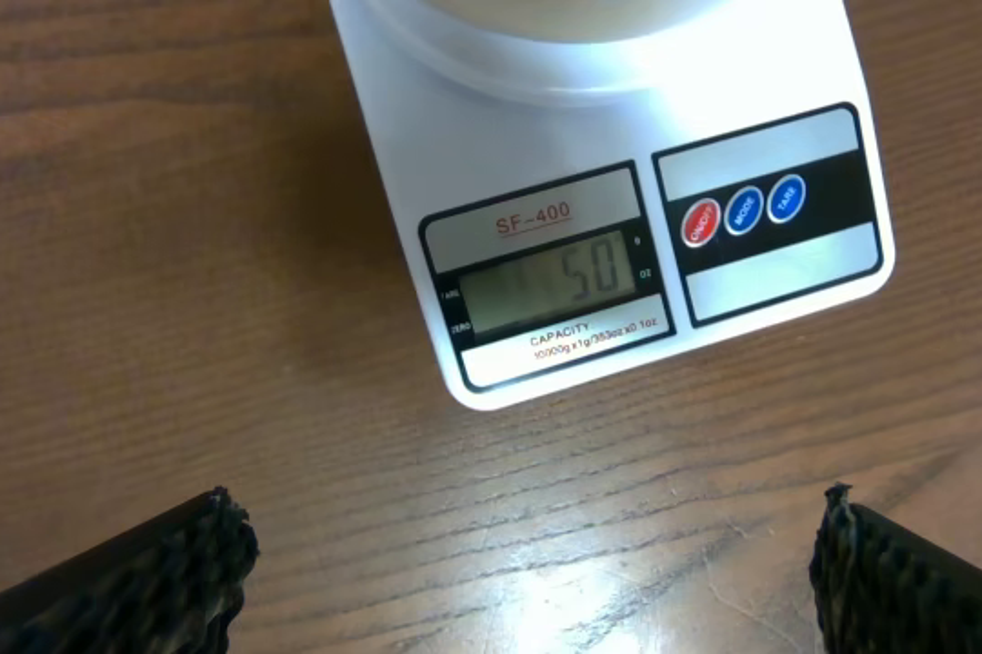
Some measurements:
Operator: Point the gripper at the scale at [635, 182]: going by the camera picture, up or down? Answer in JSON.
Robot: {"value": "up"}
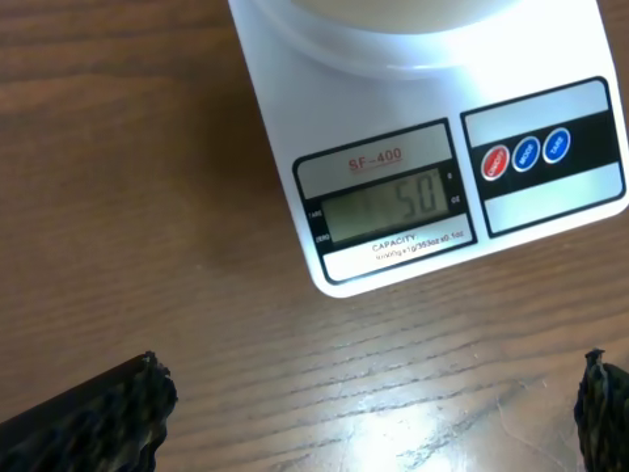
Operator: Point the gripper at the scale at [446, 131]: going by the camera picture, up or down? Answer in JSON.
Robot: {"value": "up"}
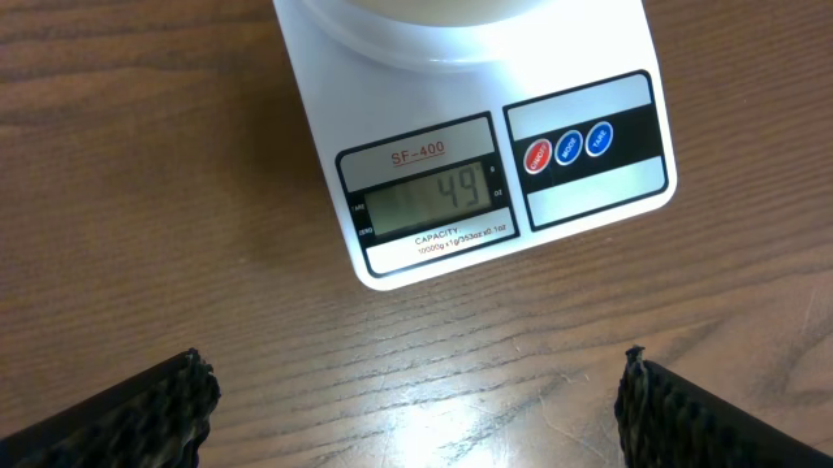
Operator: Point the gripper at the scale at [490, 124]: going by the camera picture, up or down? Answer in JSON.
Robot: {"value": "up"}
